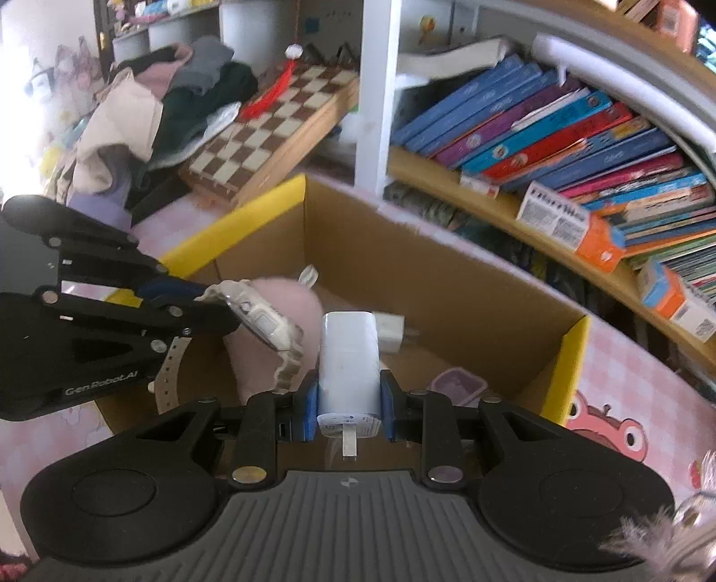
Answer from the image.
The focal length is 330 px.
Prompt: does the surface at (278, 299) sit further than 400 mm away from the lens
Response: No.

Prompt: Checking: how far is the surface at (489, 364) from my camera right now (millimetres)?
Response: 243 mm.

Prompt: is the surface at (382, 272) closer than 100 mm to the camera
Response: No.

Prompt: Which of the surface at (496, 458) and the surface at (428, 351) is at the front, depth-wise?
Response: The surface at (496, 458).

